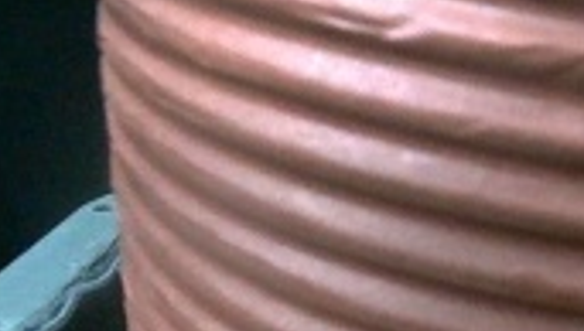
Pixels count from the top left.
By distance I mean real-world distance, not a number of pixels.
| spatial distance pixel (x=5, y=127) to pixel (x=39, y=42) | 5.3 inches. |
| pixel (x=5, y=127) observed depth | 46.1 inches. |
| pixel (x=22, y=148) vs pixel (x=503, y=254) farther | Pixel (x=22, y=148). |
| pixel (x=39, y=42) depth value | 46.6 inches. |
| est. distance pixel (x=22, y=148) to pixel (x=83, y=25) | 8.2 inches. |
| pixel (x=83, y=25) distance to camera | 48.7 inches. |
